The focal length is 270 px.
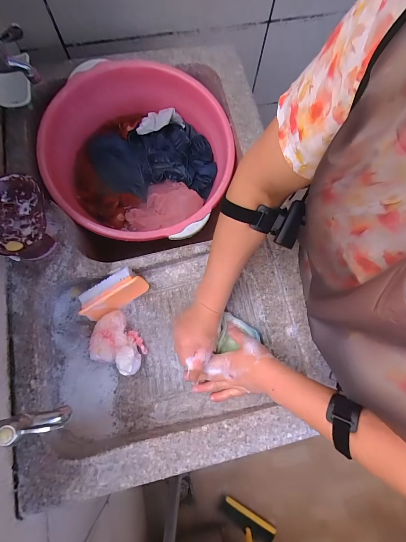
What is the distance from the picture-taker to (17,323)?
1.543ft

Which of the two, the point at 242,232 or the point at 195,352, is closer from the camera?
the point at 242,232

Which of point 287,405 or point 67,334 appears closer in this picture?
point 287,405

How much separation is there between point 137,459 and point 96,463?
0.064 m

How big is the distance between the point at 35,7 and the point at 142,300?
829mm

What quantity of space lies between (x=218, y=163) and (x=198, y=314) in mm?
430

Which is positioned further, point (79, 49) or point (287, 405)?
point (79, 49)

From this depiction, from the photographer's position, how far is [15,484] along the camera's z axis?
411 millimetres

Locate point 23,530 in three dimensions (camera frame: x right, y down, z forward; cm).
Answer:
(-27.7, 39.9, 41.1)

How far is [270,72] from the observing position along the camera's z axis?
3.378 feet

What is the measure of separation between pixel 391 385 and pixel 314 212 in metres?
0.182

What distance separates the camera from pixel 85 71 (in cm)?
63.8

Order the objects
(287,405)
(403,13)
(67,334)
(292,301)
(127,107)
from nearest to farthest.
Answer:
1. (403,13)
2. (287,405)
3. (292,301)
4. (67,334)
5. (127,107)

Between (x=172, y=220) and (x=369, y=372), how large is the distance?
0.473m

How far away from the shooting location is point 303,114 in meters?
0.253

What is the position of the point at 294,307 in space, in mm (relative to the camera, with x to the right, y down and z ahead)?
(171, 68, 500)

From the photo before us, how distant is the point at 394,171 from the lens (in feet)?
0.625

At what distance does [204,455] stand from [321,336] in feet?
0.963

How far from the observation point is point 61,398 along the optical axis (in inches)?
20.00

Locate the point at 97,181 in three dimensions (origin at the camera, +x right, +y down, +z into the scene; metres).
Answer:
(-0.267, -0.228, 0.678)

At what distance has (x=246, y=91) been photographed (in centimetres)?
66.2

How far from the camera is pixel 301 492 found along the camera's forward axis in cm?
121.6

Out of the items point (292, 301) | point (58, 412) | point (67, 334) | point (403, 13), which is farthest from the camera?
point (67, 334)
